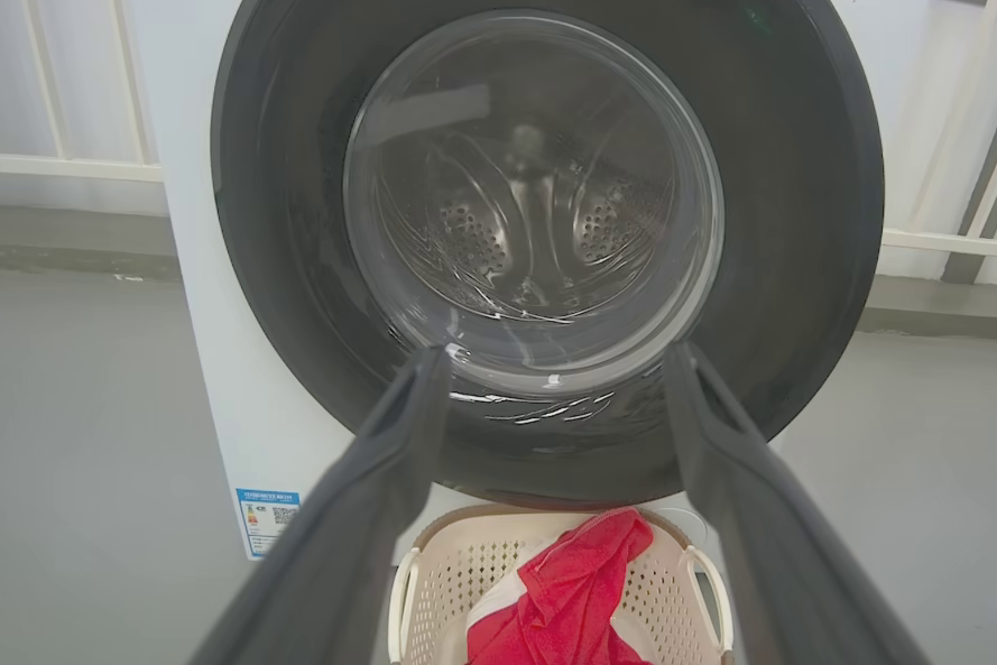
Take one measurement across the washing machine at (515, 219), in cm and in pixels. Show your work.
True size ≈ 53.7 cm
Endpoints: (172, 219), (880, 219)
Size in pixels = 880 - 172 = 708 px
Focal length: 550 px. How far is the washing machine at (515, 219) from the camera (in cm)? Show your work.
Depth = focal length * true size / size in pixels = 550 * 53.7 / 708 = 41.7 cm
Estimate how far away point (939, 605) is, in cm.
65.7
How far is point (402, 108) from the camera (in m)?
0.425
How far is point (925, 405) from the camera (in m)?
1.090
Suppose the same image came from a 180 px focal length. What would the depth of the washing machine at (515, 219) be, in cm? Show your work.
Depth = focal length * true size / size in pixels = 180 * 53.7 / 708 = 13.7 cm
